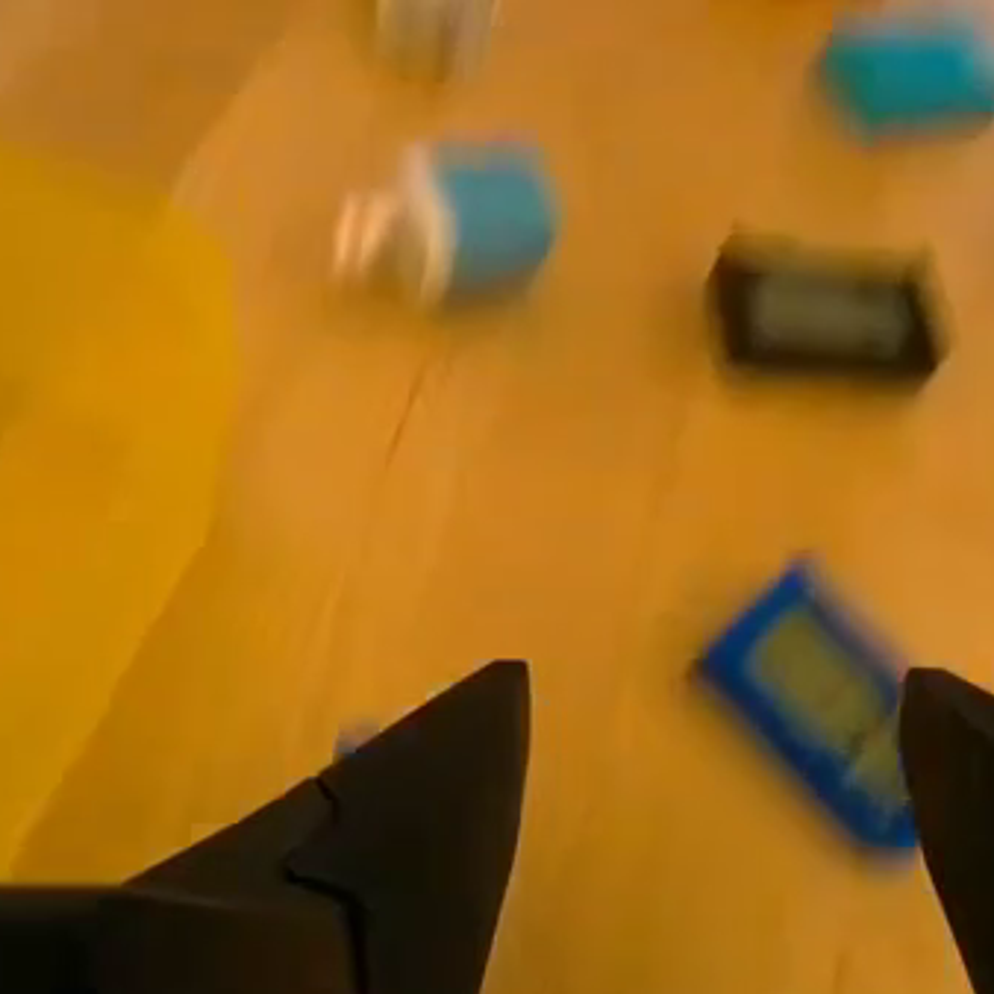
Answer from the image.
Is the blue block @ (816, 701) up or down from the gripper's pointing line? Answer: down
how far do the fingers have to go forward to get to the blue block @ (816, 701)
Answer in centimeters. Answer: 9.0
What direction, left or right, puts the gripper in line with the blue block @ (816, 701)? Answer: right
